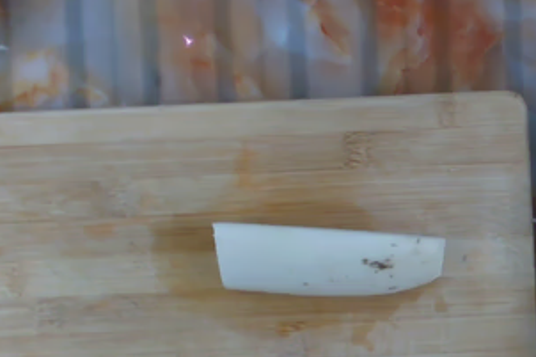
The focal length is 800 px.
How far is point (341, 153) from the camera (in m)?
0.429
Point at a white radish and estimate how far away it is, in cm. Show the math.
Pixel: (300, 261)
Opposite edges: (217, 256), (440, 270)
Size in pixels = √((440 - 217)² + (270 - 256)²) = 223 px
True size ≈ 11.3 cm
Depth = focal length × true size / size in pixels = 800 × 11.3 / 223 = 40.5 cm
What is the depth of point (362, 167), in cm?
42.9
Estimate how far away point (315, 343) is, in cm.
42.9
